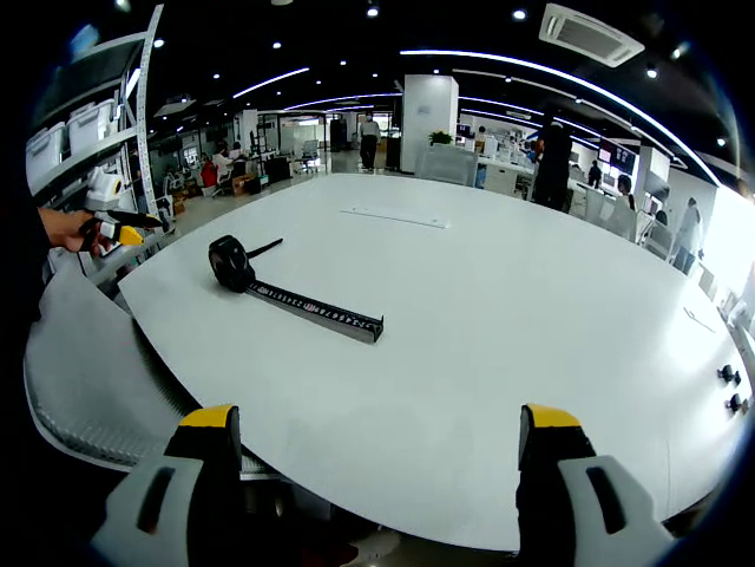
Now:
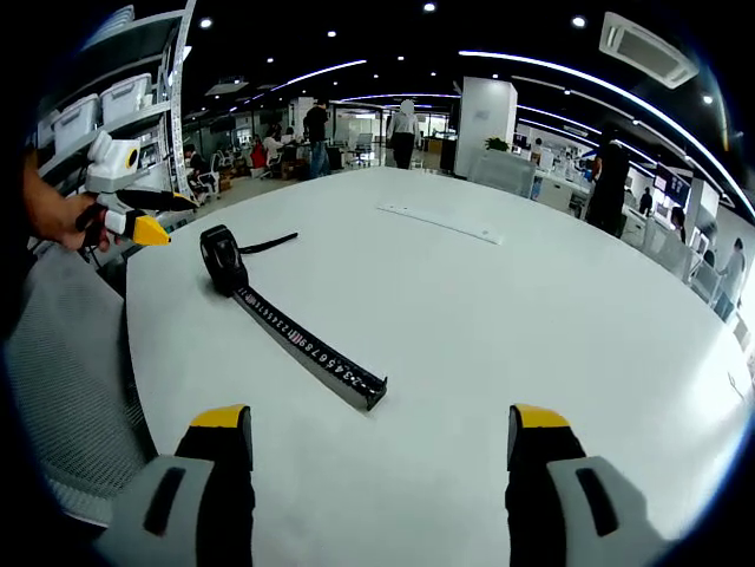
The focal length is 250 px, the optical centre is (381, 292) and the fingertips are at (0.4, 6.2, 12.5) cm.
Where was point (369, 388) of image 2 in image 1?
[372, 326]
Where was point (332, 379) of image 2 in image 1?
[345, 328]
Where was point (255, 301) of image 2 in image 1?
[267, 291]
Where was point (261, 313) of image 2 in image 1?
[276, 298]
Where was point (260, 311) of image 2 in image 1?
[274, 297]
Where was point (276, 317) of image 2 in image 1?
[290, 298]
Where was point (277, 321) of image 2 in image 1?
[292, 301]
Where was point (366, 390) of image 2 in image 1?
[370, 328]
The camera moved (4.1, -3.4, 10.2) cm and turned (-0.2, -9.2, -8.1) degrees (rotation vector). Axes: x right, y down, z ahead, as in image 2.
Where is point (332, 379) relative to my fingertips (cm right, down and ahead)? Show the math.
In image 1: (345, 328)
Lens distortion: too large to triangulate
Depth ≈ 19.8 cm
Right of the camera ≈ -4.1 cm
Down from the camera ≈ 7.3 cm
Offset = (right, down, depth) - fingertips = (-4.1, 7.3, 19.8) - (0.4, 6.2, 12.5) = (-4.5, 1.1, 7.3) cm
Between the fingers? no
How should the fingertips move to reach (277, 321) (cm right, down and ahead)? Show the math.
In image 1: (292, 301)
Lens distortion: small
Without the rotation = (292, 301) rotated by (0.2, 9.2, 8.1) degrees = (335, 290)
Shift in x = 335 - 277 = 58 px
Pixels from centre = 335 - 381 = -46 px
Depth = (focal length · move right - pixels from centre · move ahead) / shift = (250 · 4.1 - (-46) · 10.2) / 58 = (1025 - (-469.2)) / 58 = 1494.2 / 58 = 25.8 cm
Right of the camera ≈ -11.4 cm
Down from the camera ≈ 3.3 cm
Offset = (right, down, depth) - fingertips = (-11.4, 3.3, 25.8) - (0.4, 6.2, 12.5) = (-11.8, -2.9, 13.3) cm
Between the fingers? no
